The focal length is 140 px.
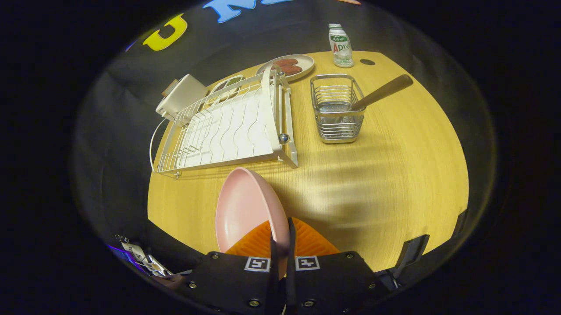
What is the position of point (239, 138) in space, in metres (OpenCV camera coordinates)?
(-0.108, -0.067, 0.320)

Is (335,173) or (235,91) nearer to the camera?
(335,173)

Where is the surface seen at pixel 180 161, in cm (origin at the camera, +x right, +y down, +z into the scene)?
(-33.6, -0.8, 37.1)

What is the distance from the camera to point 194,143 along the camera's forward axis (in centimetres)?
38.1

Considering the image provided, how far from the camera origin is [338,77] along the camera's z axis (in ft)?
0.612

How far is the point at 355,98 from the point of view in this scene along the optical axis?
0.204 meters

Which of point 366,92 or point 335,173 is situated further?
point 366,92

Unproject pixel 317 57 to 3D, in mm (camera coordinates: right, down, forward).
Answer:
(125, -462, 391)

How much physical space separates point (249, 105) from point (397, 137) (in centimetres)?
36.6

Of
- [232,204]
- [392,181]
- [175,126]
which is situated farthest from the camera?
[175,126]

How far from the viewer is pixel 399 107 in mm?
223

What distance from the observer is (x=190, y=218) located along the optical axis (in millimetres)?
285

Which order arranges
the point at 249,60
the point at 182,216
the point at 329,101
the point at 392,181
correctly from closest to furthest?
1. the point at 392,181
2. the point at 329,101
3. the point at 182,216
4. the point at 249,60

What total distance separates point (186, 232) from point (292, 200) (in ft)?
1.028

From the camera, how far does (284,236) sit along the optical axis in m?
0.102

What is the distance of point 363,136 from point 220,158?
0.313 meters

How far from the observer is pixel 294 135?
28.2 centimetres

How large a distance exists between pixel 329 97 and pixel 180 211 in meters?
0.517

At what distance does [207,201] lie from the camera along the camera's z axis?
287 mm

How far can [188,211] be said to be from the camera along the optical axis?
11.68 inches

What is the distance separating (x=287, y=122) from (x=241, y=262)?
0.276 metres

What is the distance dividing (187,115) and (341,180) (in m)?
0.548

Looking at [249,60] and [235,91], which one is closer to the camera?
[235,91]
